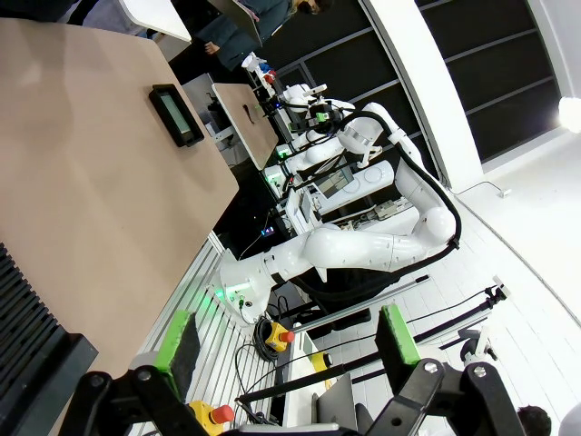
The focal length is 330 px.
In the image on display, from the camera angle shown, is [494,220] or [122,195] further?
[494,220]

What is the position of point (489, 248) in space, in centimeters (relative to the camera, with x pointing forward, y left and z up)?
(320.0, -222.6, -28.4)

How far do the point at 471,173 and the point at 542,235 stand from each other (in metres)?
1.873

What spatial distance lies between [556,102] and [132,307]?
6.351 m

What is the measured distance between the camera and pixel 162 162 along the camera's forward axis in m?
0.691

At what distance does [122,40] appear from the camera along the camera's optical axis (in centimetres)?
70.4

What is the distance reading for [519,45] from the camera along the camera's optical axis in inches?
144.54

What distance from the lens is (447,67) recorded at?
3.992m

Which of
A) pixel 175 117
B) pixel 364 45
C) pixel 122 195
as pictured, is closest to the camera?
pixel 122 195

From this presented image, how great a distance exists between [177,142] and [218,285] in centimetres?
43.0

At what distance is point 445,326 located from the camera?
611 millimetres

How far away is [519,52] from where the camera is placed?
3.721 metres

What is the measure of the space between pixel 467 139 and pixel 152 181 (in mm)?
4833

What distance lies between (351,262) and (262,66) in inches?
144.83

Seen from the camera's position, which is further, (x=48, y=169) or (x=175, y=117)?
(x=175, y=117)

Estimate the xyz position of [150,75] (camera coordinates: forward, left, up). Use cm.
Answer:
(79.0, 38.6, 40.6)

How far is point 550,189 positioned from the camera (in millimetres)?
3270

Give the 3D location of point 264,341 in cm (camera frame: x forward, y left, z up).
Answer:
(103.6, 8.4, -39.2)

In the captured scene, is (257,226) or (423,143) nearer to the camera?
(257,226)

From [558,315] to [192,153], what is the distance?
9.587 ft

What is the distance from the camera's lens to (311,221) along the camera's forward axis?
258.0 cm

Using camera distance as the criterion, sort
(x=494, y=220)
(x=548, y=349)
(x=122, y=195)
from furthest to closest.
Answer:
1. (x=494, y=220)
2. (x=548, y=349)
3. (x=122, y=195)

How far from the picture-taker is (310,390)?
1115 mm
